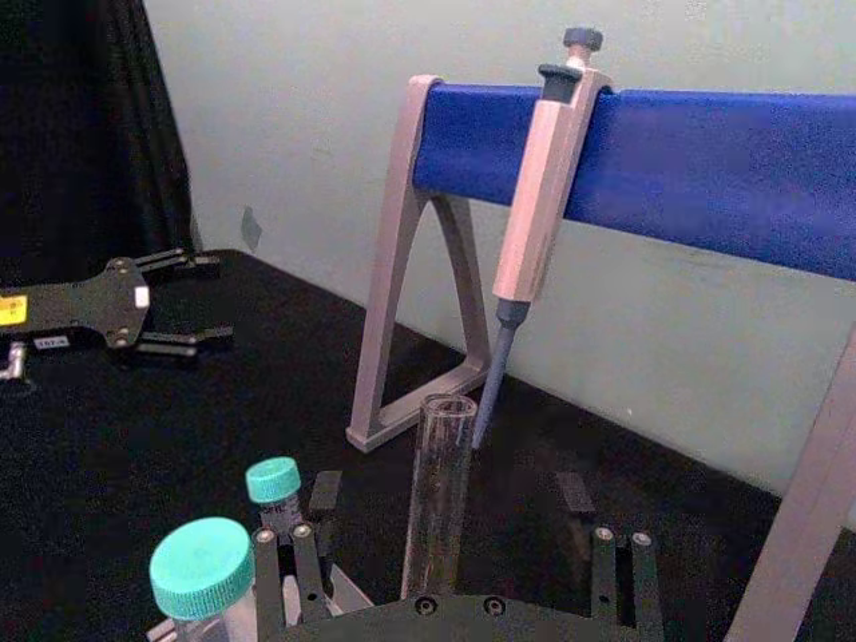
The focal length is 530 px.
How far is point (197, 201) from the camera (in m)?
0.944
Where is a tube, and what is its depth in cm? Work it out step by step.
Pixel: (440, 496)
Opposite edges: (411, 494), (465, 500)
Size in pixels = √((465 - 411)² + (500 - 494)²) = 54 px
True size ≈ 1.6 cm
Distance = focal length · true size / size in pixels = 530 · 1.6 / 54 = 15.7 cm
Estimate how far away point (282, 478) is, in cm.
21.6
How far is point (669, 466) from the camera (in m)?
0.401
